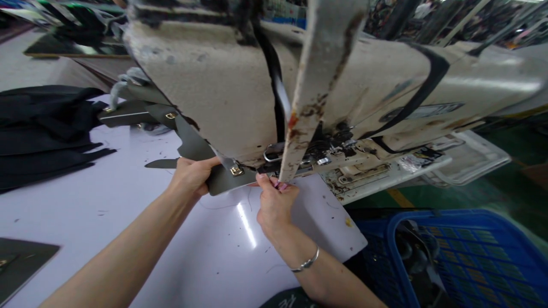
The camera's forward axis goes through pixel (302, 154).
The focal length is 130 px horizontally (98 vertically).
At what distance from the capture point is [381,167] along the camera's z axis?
0.487 m

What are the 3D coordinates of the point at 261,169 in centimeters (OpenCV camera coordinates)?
(-5.3, 2.6, 17.5)

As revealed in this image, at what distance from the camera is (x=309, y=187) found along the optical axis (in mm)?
402

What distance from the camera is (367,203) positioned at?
1.181m

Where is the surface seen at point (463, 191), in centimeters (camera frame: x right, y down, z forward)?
(189.5, 59.1, 158.0)

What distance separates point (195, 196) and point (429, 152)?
831mm

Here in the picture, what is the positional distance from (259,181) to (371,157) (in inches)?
10.92

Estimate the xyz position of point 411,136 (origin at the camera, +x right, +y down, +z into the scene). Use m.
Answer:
(0.199, -0.043, 0.244)

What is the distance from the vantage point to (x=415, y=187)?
136.5cm

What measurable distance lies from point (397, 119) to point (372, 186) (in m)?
0.402

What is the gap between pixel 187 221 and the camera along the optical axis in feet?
1.037

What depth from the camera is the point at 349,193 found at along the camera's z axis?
1.391 ft

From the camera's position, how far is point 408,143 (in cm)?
26.2

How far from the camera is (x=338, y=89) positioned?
0.075 metres

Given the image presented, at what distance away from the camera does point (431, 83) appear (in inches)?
3.84

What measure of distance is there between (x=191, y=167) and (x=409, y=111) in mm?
299

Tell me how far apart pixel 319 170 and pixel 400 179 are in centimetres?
37.8
